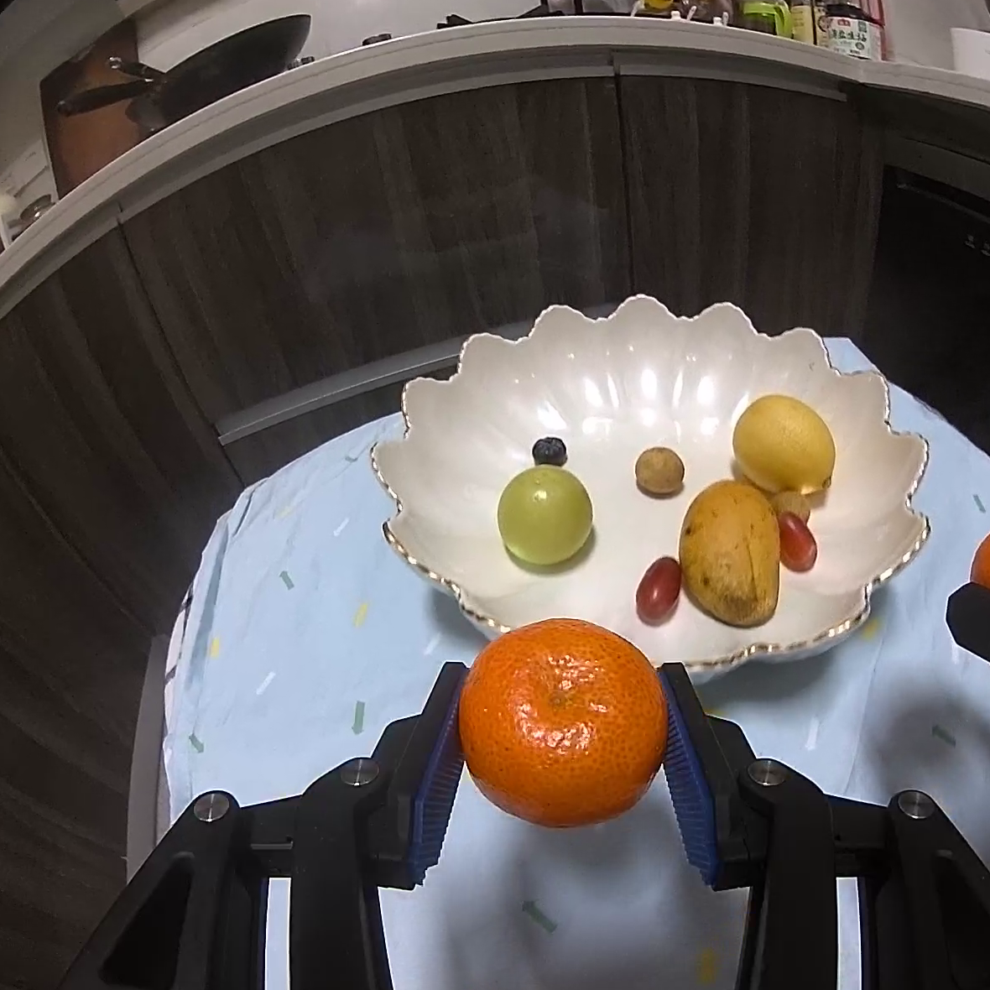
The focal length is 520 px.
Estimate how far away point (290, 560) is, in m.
0.291
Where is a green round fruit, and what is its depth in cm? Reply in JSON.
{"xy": [545, 516], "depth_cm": 24.2}
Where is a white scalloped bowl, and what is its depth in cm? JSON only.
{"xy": [652, 352], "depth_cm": 34.2}
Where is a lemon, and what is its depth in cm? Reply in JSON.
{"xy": [784, 444], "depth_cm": 25.0}
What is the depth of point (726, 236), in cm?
57.7
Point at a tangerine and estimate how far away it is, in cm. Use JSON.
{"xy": [561, 722], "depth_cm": 9.0}
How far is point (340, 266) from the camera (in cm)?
48.3
